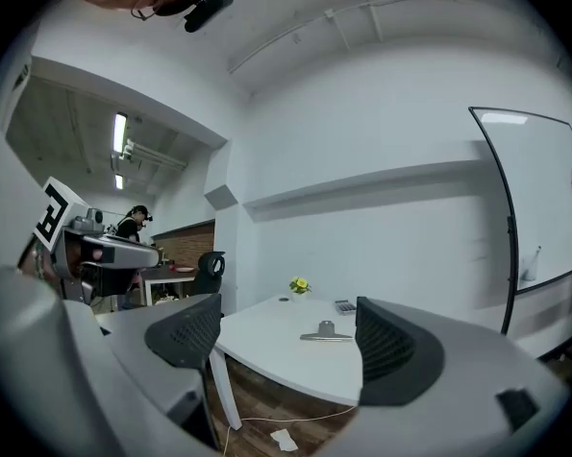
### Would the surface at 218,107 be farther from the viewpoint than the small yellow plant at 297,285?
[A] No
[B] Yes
B

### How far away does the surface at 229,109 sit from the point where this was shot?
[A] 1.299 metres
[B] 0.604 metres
A

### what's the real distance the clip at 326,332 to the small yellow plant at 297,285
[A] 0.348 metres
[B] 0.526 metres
A

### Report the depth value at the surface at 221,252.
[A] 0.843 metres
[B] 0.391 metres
A

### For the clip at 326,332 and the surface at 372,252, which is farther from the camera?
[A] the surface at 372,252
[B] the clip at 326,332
A

